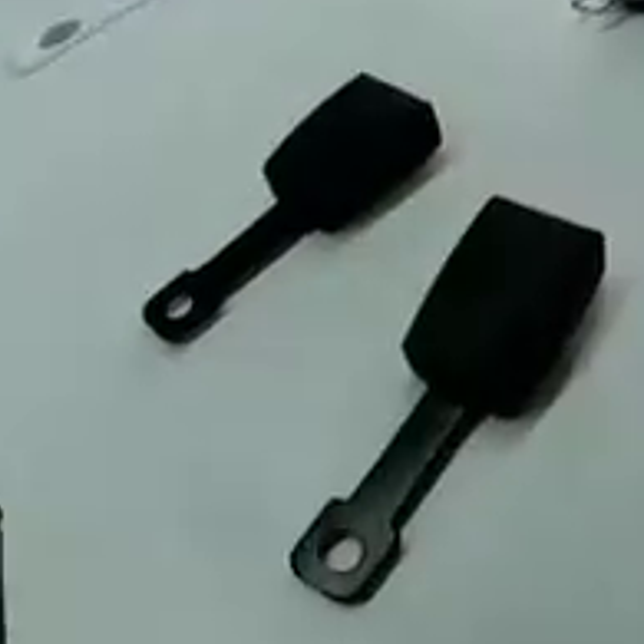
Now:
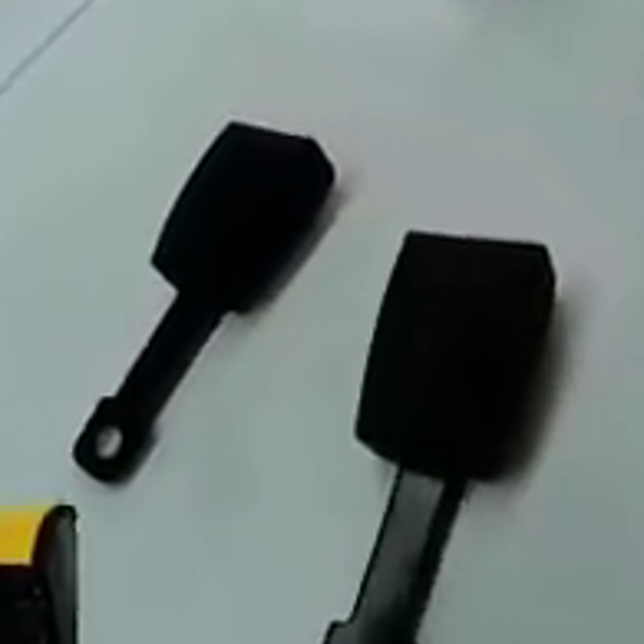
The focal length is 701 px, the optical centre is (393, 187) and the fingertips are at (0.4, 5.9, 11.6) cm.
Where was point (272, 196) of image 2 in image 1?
[382, 143]
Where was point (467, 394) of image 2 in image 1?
[504, 341]
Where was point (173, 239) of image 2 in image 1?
[285, 156]
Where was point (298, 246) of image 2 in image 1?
[395, 189]
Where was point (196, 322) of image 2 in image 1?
[286, 229]
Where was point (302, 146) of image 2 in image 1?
[418, 108]
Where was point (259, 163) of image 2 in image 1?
[377, 113]
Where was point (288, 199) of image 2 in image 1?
[396, 149]
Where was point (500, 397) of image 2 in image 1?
[532, 350]
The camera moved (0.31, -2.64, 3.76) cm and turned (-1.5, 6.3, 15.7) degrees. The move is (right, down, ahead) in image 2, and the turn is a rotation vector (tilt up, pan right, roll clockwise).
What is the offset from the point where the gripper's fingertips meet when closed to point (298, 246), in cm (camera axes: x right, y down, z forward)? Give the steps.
Match in image 1: (395, 189)
Lens distortion: small
With the camera's turn undone = (395, 189) rotated by (1.5, -6.3, -15.7) degrees = (317, 181)
Shift in y = 181 - 246 = -65 px
Pixels from centre = 181 - 187 = -6 px
Depth = (focal length * move down - pixels from centre * move ahead) / shift = (701 * (-2.64) - (-6) * 3.76) / (-65) = (-1850.64 - (-22.56)) / (-65) = -1828.08 / (-65) = 28.1 cm
Right of the camera = (x - centre x) * depth / focal length = (298 - 393) * 28.1 / 701 = -3.8 cm
Down from the camera = (y - centre y) * depth / focal length = (246 - 187) * 28.1 / 701 = 2.4 cm
Offset = (right, down, depth) - fingertips = (-3.8, 2.4, 28.1) - (0.4, 5.9, 11.6) = (-4.2, -3.5, 16.5) cm
If I closed now, would that point be between the fingertips? no
